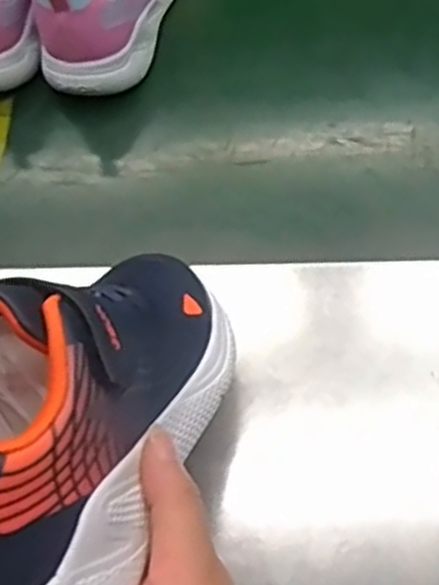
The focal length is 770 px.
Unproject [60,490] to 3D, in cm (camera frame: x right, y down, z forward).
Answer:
(-4.9, 6.1, 25.6)

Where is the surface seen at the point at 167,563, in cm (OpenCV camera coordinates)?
(-1.7, 8.9, 27.0)

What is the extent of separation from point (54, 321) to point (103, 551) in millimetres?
77

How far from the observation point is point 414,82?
528 mm

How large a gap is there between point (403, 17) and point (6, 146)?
0.307 m

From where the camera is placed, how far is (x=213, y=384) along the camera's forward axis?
13.71 inches

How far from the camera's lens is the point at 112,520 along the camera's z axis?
0.887ft

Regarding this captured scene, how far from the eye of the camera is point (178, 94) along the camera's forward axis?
557 mm

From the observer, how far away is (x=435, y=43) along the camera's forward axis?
0.547 metres

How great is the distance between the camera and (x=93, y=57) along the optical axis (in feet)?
1.730

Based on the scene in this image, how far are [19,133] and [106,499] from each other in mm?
349

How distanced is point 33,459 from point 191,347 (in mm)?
111

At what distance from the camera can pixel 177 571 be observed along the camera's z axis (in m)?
0.267

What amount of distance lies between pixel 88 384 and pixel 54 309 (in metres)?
0.030

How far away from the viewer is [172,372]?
1.084ft

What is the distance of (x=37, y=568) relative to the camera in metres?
0.250

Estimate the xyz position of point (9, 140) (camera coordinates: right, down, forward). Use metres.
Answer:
(-0.145, -0.107, 0.544)
